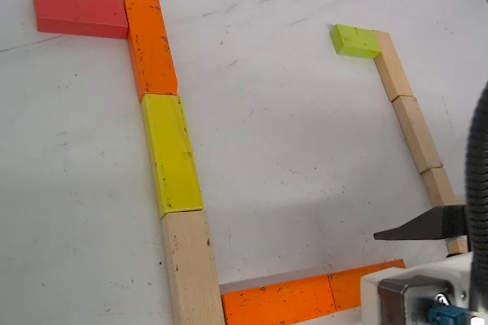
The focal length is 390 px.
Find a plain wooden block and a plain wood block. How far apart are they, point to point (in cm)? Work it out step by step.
Plain wooden block: at (391, 70), depth ≈ 46.6 cm
Plain wood block: at (188, 249), depth ≈ 26.0 cm
Offset across the image ≈ 25.5 cm
Depth offset = 46.6 - 26.0 = 20.6 cm
Total distance = sqrt(offset across the image^2 + depth offset^2) = sqrt(25.5^2 + 20.6^2) = 32.8 cm
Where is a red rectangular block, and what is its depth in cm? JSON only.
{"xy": [85, 13], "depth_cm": 28.3}
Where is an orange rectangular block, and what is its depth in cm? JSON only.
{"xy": [150, 51], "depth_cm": 30.0}
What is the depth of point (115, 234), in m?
0.253
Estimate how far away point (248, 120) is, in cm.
34.4
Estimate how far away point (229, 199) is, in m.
0.306
